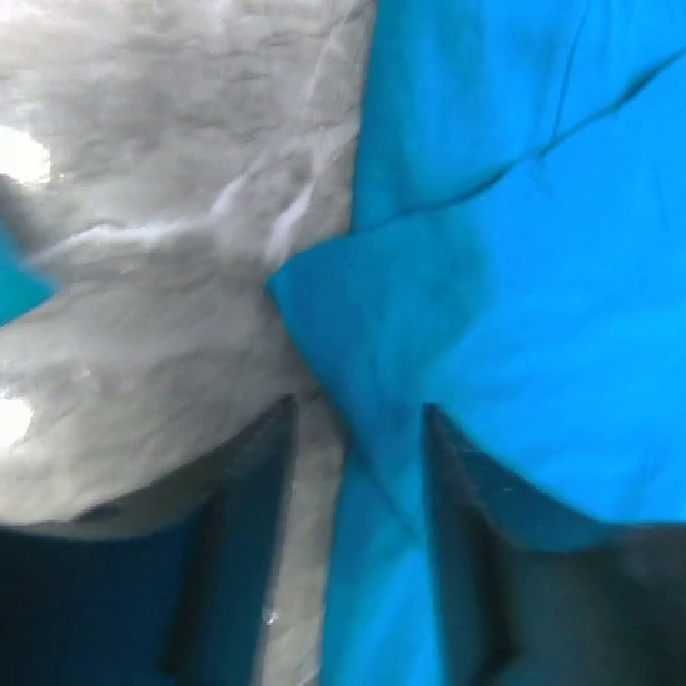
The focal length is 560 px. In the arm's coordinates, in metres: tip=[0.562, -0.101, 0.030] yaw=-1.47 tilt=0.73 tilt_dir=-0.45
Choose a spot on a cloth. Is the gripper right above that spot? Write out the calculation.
Cloth: at (586, 263)
Where the gripper would land: (346, 402)
Error right in the image ~ 0.078 m
Error up in the image ~ 0.036 m
Image right, in the arm's axes = (cos(yaw), sin(yaw)) = (cos(-1.47), sin(-1.47)) = (0.101, -0.995)
Image up, in the arm's axes = (-sin(yaw), cos(yaw)) = (0.995, 0.101)
Move = error right * image right + error up * image up = 0.078 * (0.101, -0.995) + 0.036 * (0.995, 0.101) = (0.044, -0.074) m
Goal = tip + move = (0.562, -0.101) + (0.044, -0.074) = (0.606, -0.175) m
Length of the move = sqrt(0.044**2 + (-0.074)**2) = 0.086 m
Lined up (within 0.02 m)? 0.086 >= 0.02, so no
